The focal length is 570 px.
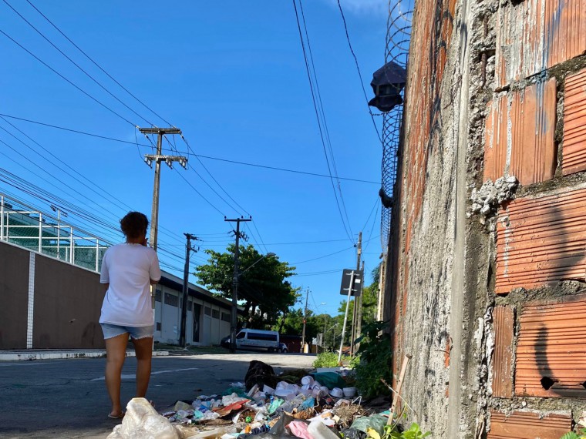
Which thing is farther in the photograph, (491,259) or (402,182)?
(402,182)

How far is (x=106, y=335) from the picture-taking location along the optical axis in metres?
4.42

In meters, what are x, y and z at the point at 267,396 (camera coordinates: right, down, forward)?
(-0.24, 1.67, 5.33)

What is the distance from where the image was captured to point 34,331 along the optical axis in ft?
69.2

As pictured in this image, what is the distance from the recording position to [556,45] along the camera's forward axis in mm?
1822

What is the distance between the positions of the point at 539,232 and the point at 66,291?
80.8 feet

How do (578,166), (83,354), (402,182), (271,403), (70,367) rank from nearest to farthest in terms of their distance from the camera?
(578,166) → (271,403) → (402,182) → (70,367) → (83,354)

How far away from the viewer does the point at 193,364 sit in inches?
539

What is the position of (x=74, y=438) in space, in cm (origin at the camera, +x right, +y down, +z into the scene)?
(-139, 139, 360)

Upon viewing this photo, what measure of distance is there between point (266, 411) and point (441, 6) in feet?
10.2

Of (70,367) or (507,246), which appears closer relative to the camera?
(507,246)

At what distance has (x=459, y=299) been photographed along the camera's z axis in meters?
2.05

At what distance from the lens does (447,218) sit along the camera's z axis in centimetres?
247

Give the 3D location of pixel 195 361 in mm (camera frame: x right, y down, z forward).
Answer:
(-2723, 3971, 15812)

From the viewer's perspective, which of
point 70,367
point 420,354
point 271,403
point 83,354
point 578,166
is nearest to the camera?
point 578,166

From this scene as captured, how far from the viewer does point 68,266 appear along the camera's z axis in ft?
79.3

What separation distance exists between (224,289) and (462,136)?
4904 centimetres

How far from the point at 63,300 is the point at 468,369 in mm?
24140

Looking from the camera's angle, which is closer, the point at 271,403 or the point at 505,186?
the point at 505,186

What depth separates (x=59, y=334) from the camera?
2314cm

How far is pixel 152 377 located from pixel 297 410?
17.1 ft

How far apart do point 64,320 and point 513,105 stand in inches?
961

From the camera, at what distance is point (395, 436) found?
289 centimetres
